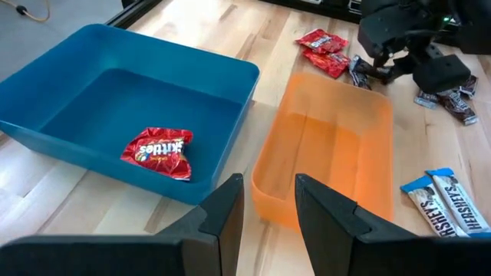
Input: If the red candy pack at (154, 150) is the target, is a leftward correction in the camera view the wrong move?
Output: No.
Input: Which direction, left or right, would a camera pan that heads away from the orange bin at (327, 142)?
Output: Left.
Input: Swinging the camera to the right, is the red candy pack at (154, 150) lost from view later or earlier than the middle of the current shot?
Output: Earlier.
